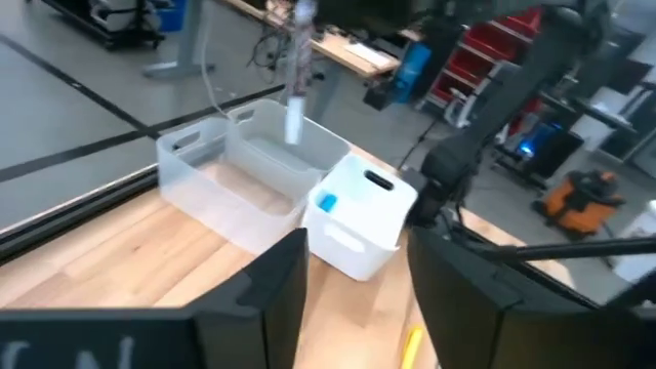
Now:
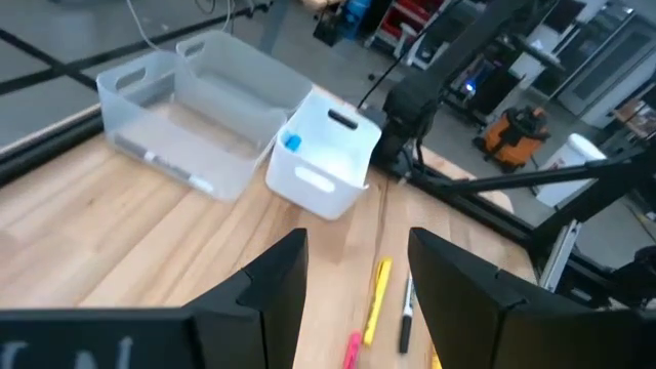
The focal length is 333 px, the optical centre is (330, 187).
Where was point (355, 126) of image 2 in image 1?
[391, 187]
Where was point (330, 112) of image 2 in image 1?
[366, 173]
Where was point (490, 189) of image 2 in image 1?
[543, 258]
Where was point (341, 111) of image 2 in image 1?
[378, 172]
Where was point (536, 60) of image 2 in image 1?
[601, 122]
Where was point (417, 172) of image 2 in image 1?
[457, 236]
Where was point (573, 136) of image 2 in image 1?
[653, 203]
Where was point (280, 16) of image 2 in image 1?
[333, 84]
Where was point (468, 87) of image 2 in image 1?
[525, 149]
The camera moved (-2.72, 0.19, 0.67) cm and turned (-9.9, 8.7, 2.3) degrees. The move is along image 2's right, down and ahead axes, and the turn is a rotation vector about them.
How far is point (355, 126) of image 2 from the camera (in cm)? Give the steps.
In image 1: (391, 187)
Lens distortion: small
Without the rotation = (391, 187) rotated by (9.9, -8.7, -2.3) degrees = (339, 128)
Disparity in x = 339 - 355 = -16 px
Pixels from centre = 339 - 330 = 9 px
Depth = (focal length * move right - pixels from centre * move ahead) / disparity = (333 * (-2.72) - 9 * 0.67) / (-16) = (-905.76 - 6.03) / (-16) = -911.79 / (-16) = 57.0 cm
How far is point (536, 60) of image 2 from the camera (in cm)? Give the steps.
In image 1: (601, 122)
Lens distortion: small
Without the rotation = (601, 122) rotated by (9.9, -8.7, -2.3) degrees = (533, 60)
Disparity in x = 533 - 536 = -3 px, too small to triangulate
Depth by eye ~ 337.8 cm
